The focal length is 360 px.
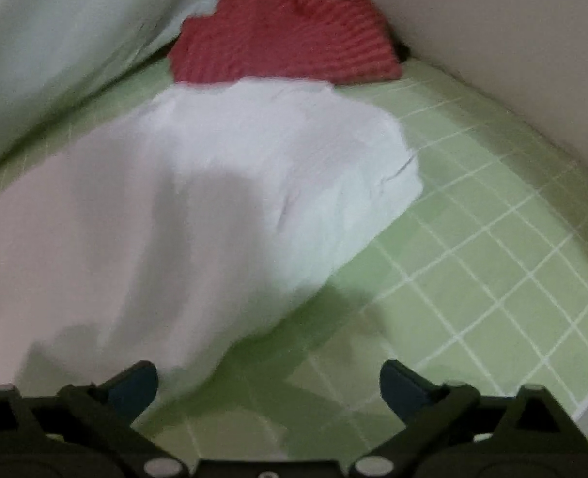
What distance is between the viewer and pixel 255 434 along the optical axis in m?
0.173

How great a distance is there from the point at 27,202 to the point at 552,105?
493 mm

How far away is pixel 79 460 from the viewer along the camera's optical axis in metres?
0.046

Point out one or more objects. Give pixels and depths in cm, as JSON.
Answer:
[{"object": "pale wall", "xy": [531, 36], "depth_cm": 25.3}, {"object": "red knitted garment", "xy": [288, 38], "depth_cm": 38.5}, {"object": "green grid mat", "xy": [482, 249], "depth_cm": 23.9}]

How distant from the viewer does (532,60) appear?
0.269 metres

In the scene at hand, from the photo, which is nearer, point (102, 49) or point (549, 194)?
point (549, 194)

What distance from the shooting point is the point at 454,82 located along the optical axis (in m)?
0.388

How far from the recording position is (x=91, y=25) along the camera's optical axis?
34.2 cm

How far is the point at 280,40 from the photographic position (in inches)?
14.93

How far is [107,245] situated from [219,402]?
0.421 feet

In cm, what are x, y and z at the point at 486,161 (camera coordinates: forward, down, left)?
(29.8, -7.5, -18.0)

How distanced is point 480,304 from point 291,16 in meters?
0.397

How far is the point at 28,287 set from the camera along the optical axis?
0.697 ft

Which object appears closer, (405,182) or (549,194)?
(405,182)

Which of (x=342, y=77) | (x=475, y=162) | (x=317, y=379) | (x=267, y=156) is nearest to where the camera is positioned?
(x=317, y=379)

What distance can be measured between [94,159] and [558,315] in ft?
1.233

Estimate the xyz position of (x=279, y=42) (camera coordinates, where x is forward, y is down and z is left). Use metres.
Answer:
(0.378, -0.230, 0.014)

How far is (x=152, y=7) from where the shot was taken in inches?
14.70
